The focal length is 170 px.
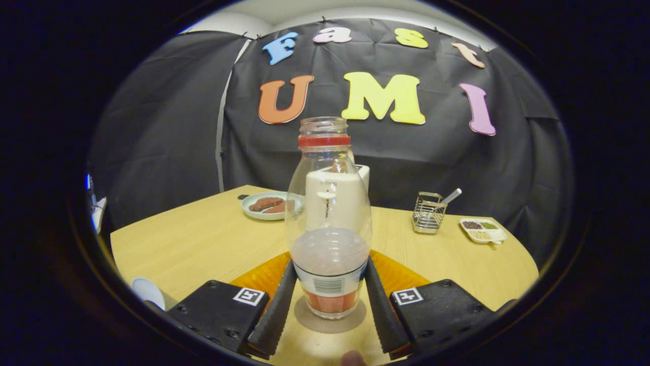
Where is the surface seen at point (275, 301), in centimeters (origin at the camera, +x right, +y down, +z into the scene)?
(-3.0, 7.2, 6.8)

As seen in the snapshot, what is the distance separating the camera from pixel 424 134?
511 mm

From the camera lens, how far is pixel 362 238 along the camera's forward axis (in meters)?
0.103

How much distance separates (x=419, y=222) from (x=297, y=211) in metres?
0.329

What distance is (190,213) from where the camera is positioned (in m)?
0.411

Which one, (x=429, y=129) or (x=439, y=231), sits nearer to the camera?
(x=439, y=231)

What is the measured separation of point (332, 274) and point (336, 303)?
5.2 centimetres

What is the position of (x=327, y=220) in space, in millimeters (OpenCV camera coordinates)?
(-2, 21, 96)

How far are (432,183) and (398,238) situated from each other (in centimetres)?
36.3

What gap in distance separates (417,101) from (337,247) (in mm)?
673

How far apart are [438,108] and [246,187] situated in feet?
2.962

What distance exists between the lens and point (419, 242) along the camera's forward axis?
11.31 inches

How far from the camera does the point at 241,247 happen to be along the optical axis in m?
0.271

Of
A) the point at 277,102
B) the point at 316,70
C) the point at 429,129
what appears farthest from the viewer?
the point at 277,102

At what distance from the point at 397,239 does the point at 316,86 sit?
0.757m

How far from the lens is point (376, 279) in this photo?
0.306ft

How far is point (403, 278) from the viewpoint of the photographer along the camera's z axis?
0.088 meters

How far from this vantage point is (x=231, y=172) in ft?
2.940

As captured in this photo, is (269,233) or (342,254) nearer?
(342,254)

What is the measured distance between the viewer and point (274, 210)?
17.77 inches

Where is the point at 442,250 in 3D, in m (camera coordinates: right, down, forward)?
(0.218, 0.137, 0.247)

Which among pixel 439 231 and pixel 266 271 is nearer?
pixel 266 271

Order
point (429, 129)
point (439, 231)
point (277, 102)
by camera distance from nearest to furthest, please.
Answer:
point (439, 231)
point (429, 129)
point (277, 102)
